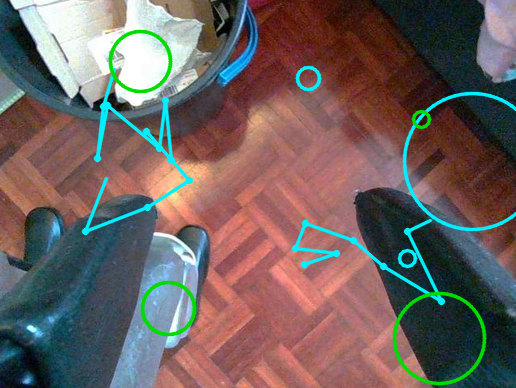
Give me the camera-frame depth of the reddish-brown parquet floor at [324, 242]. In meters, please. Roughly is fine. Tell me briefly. Its depth is about 0.66 meters.
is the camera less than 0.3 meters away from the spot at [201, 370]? no
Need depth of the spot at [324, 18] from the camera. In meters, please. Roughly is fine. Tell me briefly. It's about 0.65 meters away.
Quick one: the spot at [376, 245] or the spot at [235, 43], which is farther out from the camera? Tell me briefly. Probably the spot at [235, 43].
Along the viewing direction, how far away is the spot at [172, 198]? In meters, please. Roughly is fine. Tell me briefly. The depth is 0.66 meters.
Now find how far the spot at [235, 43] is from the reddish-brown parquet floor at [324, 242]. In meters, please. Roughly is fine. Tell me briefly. Around 0.42 meters.
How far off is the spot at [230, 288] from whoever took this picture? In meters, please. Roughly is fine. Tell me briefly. Approximately 0.66 meters.
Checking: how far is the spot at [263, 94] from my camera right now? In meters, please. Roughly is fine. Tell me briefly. The depth is 0.65 meters.
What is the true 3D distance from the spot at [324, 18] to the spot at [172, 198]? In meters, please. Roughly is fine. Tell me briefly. The distance is about 0.47 meters.
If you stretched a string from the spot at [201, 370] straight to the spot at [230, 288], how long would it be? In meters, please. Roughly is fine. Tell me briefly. They're about 0.17 meters apart.
